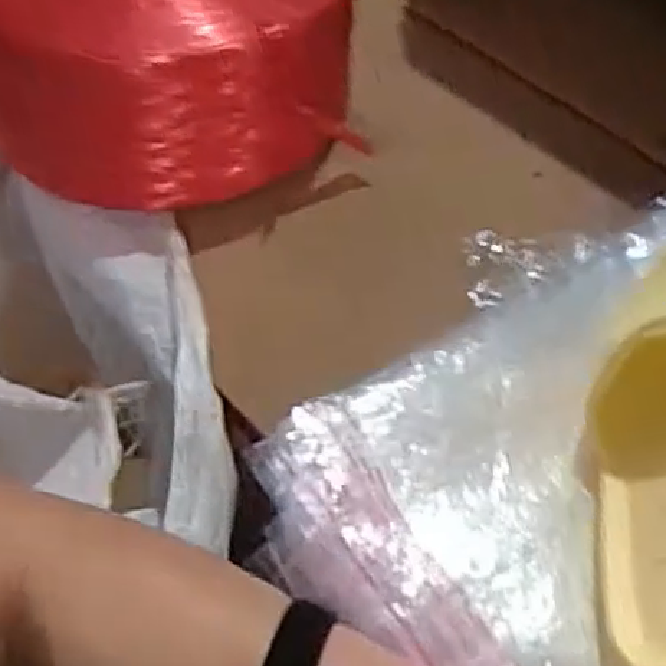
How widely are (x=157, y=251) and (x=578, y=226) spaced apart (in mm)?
274

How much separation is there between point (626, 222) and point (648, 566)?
0.243 m

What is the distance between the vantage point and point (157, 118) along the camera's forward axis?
1.882 ft

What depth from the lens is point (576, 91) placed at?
0.876m

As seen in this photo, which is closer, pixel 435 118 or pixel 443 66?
pixel 435 118

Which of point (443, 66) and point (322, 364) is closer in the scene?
point (322, 364)

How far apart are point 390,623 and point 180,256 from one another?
0.258 m

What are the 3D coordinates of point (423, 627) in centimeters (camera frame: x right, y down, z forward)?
(4.2, 13.7, 45.6)

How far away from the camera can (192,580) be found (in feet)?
1.392

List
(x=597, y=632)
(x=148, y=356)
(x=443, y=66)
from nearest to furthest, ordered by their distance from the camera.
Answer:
(x=597, y=632) → (x=148, y=356) → (x=443, y=66)

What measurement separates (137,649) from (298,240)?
0.299 metres

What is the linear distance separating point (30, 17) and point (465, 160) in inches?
12.01

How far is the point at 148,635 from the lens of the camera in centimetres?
41.7

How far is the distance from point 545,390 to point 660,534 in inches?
3.96

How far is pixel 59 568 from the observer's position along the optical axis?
417 millimetres

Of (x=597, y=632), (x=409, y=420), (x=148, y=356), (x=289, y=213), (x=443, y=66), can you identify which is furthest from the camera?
(x=443, y=66)

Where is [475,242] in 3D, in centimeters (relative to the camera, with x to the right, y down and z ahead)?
(9.3, -5.9, 62.9)

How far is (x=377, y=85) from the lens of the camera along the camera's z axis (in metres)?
0.706

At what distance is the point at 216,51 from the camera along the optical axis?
1.803ft

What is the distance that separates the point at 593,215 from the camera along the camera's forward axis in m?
0.638

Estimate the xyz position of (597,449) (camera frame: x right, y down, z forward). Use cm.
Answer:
(13.6, 6.0, 49.4)

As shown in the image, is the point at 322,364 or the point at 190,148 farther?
the point at 322,364

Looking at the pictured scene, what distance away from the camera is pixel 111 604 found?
417mm
